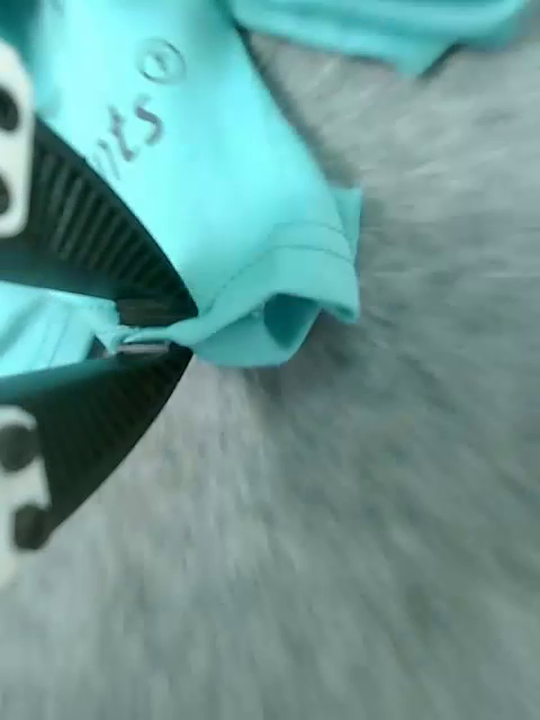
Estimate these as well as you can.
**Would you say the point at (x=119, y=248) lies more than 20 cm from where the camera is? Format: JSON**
{"result": false}

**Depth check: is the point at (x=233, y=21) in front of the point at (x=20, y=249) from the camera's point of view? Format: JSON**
{"result": false}

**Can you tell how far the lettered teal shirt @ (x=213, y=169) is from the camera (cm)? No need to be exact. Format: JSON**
{"result_cm": 14}

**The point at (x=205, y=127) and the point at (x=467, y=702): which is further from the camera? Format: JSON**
{"result": "point at (x=205, y=127)"}

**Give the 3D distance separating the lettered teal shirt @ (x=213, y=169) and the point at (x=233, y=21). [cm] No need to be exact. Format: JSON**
{"result_cm": 5}

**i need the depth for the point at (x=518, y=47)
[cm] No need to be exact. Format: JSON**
{"result_cm": 12}

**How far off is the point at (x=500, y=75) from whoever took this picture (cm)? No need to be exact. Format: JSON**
{"result_cm": 12}

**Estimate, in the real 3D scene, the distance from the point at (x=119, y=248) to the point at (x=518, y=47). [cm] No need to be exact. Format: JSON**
{"result_cm": 10}

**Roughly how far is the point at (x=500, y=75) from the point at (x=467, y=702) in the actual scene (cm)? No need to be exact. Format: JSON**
{"result_cm": 15}

